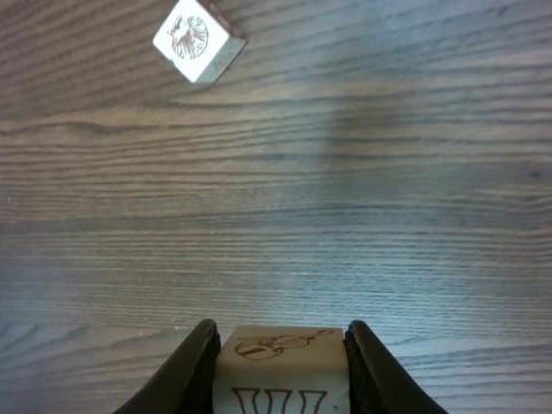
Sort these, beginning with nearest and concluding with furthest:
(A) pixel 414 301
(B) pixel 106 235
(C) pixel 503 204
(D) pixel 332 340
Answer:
1. (D) pixel 332 340
2. (C) pixel 503 204
3. (A) pixel 414 301
4. (B) pixel 106 235

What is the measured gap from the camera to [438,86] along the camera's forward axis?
0.188 metres

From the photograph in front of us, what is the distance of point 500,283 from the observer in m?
0.211

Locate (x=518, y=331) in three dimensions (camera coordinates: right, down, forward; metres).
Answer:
(0.144, 0.074, 0.218)

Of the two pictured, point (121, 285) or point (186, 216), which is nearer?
point (186, 216)

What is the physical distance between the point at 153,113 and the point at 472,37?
17.9 cm

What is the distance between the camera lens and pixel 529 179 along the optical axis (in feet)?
0.627

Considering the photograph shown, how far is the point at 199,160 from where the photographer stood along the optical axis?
0.760 ft

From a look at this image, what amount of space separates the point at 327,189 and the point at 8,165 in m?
0.228

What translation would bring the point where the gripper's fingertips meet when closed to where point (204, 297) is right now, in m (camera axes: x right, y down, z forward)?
(-0.052, 0.029, 0.169)

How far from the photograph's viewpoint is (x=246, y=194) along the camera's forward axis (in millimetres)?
232

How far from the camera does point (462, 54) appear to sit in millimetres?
181

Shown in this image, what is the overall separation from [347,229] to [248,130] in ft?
0.271

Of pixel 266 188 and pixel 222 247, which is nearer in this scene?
pixel 266 188

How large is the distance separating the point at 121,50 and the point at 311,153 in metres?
0.129

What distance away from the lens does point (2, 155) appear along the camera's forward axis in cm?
26.6

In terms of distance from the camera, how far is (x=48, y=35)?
229 mm

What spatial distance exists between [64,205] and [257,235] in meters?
0.143

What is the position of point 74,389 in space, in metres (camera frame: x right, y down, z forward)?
(-0.177, 0.160, 0.328)

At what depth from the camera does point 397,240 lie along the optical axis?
0.716 ft

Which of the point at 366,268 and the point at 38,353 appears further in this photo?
the point at 38,353

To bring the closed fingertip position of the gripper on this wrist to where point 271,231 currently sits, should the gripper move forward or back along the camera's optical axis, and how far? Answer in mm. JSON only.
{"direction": "forward", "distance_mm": 140}

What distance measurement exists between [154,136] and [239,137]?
2.20 inches

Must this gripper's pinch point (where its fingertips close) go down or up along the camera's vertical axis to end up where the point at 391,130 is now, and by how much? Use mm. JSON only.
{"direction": "up", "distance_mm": 76}

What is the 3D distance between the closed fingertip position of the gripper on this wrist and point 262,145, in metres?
0.143

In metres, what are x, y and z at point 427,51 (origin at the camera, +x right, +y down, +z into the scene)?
(0.076, -0.078, 0.184)

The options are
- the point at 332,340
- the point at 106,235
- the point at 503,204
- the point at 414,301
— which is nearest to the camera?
the point at 332,340
